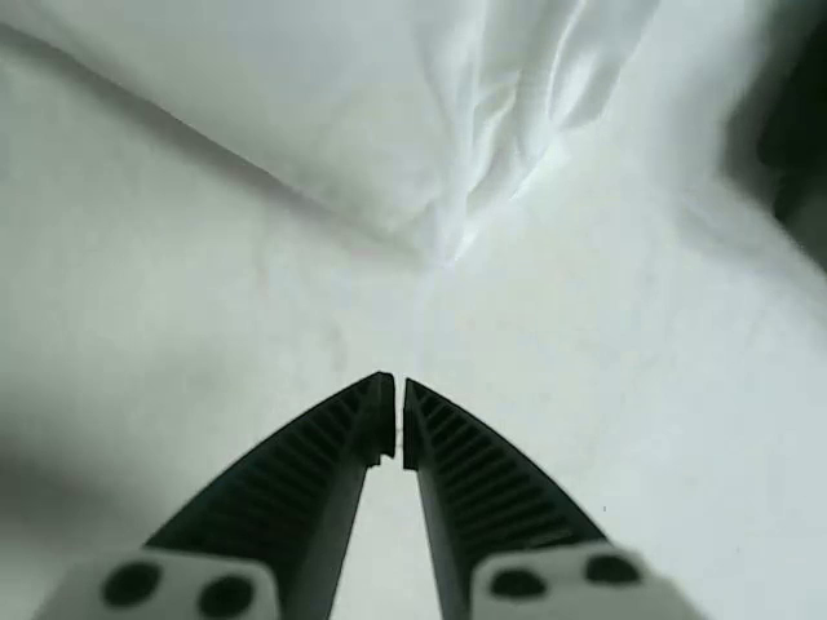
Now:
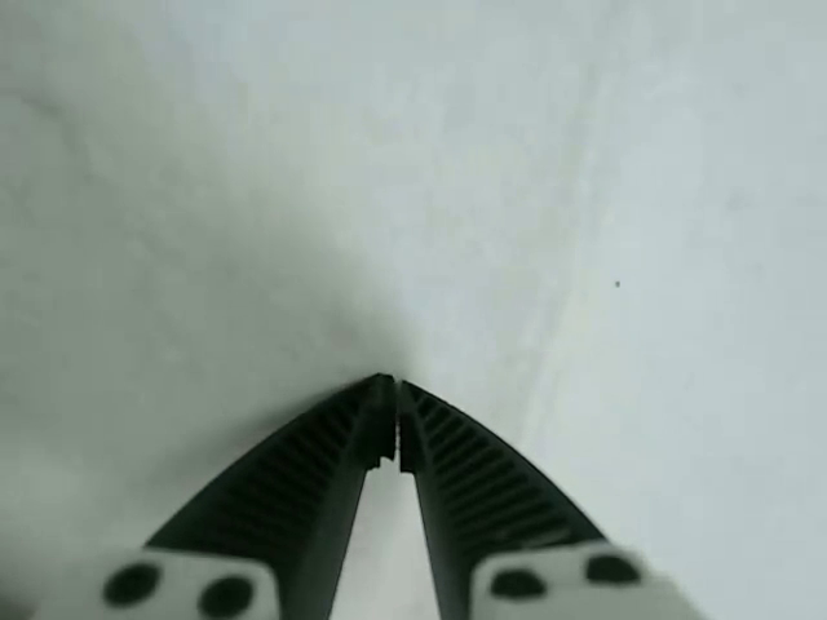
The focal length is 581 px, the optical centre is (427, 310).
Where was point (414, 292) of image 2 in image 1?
hidden
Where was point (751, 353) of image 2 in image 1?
[679, 568]
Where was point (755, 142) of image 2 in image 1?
[716, 448]
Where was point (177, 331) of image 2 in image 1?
hidden
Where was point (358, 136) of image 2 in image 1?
[485, 389]
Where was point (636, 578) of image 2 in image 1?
on the gripper
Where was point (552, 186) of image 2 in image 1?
[586, 442]
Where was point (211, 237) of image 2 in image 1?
hidden
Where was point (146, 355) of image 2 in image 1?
hidden
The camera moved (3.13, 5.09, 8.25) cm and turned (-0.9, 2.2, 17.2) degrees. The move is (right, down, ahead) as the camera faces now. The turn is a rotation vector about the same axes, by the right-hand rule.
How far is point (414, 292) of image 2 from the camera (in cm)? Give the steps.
Match in image 1: hidden, so can't triangulate
Depth by eye: about 11.9 cm
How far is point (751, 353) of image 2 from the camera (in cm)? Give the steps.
Match in image 1: (679, 568)
Lens distortion: small
With the camera's turn undone = (679, 568) rotated by (0.9, -2.2, -17.2) degrees = (714, 472)
Shift in y = 472 - 353 = 119 px
Pixels from centre = 472 - 310 = 162 px
Depth = (focal length * move down - pixels from centre * move ahead) / shift = (581 * 5.09 - 162 * 8.25) / 119 = (2957.29 - 1336.5) / 119 = 1620.79 / 119 = 13.6 cm
